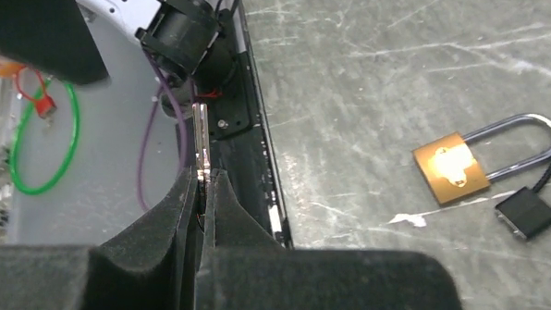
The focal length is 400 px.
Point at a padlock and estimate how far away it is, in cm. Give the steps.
Position in the image: (457, 179)
Edge pixels: (480, 128), (501, 178)
Size in the image = √((501 - 480)² + (178 - 128)²) = 54 px
Physical size ≈ 4.8 cm
Depth = focal length × physical size / size in the image = 400 × 4.8 / 54 = 35.6 cm
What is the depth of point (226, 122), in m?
0.522
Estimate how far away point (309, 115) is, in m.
0.479
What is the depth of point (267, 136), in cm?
50.3
